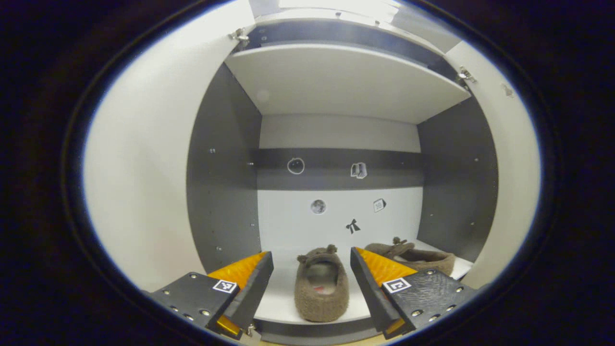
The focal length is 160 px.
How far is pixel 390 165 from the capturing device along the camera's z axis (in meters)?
0.410

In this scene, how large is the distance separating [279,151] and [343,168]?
0.599 ft

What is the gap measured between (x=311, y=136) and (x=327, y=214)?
9.82 inches

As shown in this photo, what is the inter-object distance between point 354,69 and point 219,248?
40.8cm

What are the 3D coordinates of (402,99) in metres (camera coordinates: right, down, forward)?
(0.234, -0.211, 0.278)

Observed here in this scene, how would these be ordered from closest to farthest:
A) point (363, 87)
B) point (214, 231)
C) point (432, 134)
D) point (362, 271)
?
point (362, 271), point (214, 231), point (363, 87), point (432, 134)

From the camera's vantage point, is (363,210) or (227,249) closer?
(227,249)

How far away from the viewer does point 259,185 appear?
40.5cm

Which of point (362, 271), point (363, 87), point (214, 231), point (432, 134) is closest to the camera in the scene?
point (362, 271)

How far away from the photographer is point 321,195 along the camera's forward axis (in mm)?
412

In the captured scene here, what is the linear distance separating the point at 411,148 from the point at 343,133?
239 mm

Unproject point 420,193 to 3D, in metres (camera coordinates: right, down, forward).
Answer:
(0.372, 0.069, 0.404)

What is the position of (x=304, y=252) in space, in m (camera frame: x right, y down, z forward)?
(-0.007, 0.260, 0.404)

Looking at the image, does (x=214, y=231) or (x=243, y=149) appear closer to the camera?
(x=214, y=231)

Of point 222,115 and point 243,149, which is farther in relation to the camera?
point 243,149

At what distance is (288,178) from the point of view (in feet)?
1.345

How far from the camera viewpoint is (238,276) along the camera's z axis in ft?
0.277

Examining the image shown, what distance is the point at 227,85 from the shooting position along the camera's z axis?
18.9 centimetres

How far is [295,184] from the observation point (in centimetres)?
41.0

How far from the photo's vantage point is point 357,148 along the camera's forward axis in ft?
1.352

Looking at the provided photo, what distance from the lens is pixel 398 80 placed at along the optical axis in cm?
21.1

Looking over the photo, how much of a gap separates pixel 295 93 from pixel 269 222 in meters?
0.386

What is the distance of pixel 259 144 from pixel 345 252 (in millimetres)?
443
